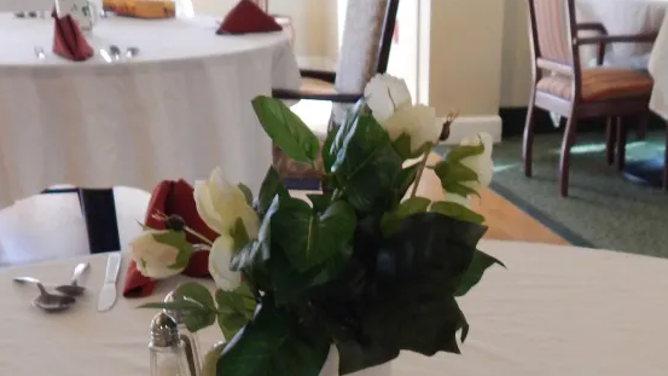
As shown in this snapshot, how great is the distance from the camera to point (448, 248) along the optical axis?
48 centimetres

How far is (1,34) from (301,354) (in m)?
2.12

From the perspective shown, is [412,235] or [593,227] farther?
[593,227]

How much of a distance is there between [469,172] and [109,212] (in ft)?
6.51

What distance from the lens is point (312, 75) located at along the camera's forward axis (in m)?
2.62

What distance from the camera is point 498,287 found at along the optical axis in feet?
2.96

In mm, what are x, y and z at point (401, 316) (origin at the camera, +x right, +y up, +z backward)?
(39, -74, -478)

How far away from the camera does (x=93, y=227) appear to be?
2353 millimetres

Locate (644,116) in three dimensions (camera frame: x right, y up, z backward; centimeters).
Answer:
(146, 34, -392)

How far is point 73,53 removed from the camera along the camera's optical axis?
6.26ft

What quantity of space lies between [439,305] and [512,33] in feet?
13.2

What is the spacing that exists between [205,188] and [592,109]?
9.83ft

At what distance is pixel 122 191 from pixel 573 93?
1.86 m

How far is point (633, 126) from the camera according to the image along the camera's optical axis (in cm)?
444

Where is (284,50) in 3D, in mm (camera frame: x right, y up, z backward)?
(-141, 392, -2318)

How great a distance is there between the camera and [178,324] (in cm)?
54

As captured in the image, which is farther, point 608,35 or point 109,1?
point 608,35

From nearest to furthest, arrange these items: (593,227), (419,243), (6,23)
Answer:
(419,243) → (6,23) → (593,227)

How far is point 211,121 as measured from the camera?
6.66 ft

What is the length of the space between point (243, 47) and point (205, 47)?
0.32 feet

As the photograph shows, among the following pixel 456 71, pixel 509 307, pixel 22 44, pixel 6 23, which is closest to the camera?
pixel 509 307

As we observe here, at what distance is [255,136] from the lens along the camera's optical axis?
219cm
